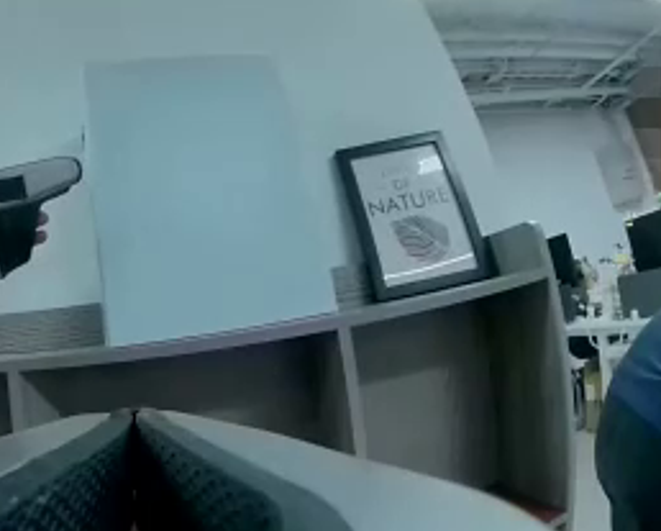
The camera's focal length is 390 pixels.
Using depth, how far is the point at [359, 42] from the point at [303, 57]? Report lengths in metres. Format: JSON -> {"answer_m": 0.104}
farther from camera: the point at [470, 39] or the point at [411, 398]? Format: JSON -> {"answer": "point at [470, 39]"}
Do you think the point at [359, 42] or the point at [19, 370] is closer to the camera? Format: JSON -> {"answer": "point at [19, 370]"}
